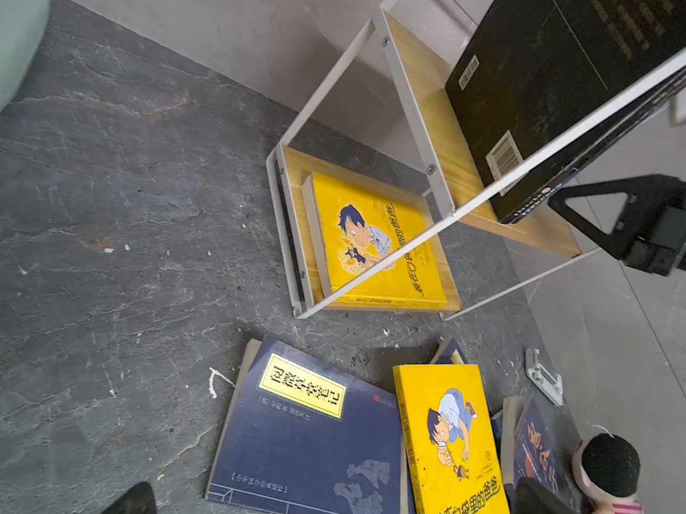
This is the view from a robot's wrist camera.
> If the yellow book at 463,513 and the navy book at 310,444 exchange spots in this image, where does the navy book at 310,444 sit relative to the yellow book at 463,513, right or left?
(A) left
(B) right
B
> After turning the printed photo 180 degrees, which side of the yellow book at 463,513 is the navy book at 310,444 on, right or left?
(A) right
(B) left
A
